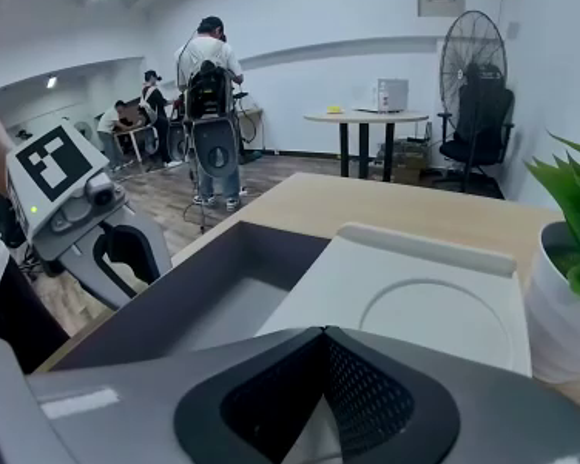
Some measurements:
how far pixel (225, 96) from the open drawer at pixel (195, 292) roughly 1.63m
Pixel (361, 43): how much farther than pixel (225, 96)? Around 0.55m deeper.
Distance from pixel (139, 159) to pixel (428, 181)? The distance is about 4.75m.
Find the distance between the open drawer at pixel (195, 292) and the camera. Close to 0.22m.
Is pixel (428, 181) more remote from the camera than pixel (185, 76)? (yes/no) Yes.
If I'm looking through this camera, how far away is pixel (156, 104)? Close to 3.24m.
Please report the distance between the lens and pixel (139, 159). Somewhere near 4.01m.
